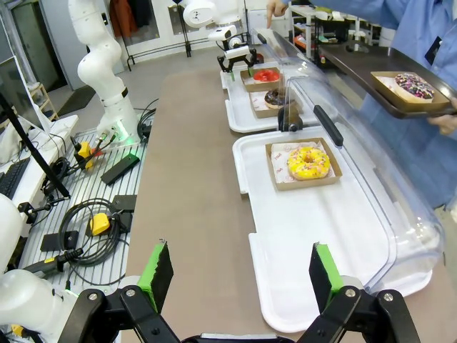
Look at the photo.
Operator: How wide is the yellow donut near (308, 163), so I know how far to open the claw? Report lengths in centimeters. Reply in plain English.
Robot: To fit around the yellow donut near (308, 163), the fingers should spread 9.0 cm.
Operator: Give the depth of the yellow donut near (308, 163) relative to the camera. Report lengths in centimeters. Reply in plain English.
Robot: The estimated depth of the yellow donut near (308, 163) from the camera is 52.9 cm.
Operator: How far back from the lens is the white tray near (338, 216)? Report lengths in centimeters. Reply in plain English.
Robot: The estimated depth of the white tray near (338, 216) from the camera is 46.3 cm.
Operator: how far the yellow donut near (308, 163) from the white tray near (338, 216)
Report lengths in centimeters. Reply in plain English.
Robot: The real-world distance between the yellow donut near (308, 163) and the white tray near (338, 216) is approximately 12.9 cm.
